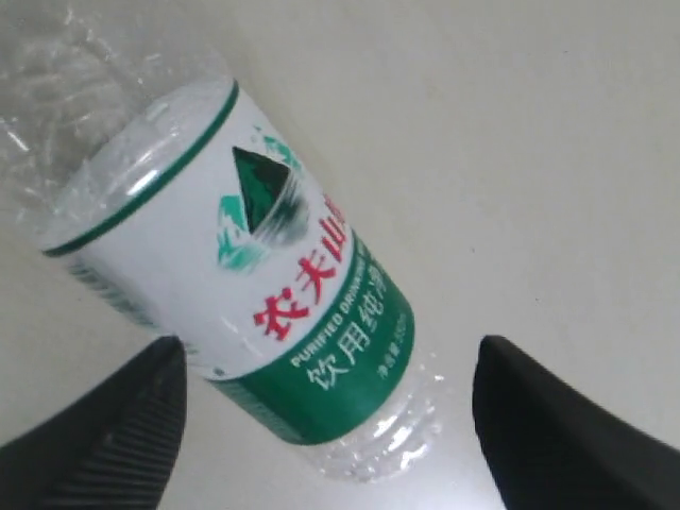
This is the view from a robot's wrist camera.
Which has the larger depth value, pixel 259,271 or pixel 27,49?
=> Pixel 27,49.
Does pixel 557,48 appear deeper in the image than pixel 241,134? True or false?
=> True.
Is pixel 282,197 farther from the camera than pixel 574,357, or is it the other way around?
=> Pixel 574,357.
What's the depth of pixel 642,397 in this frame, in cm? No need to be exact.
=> 35 cm.
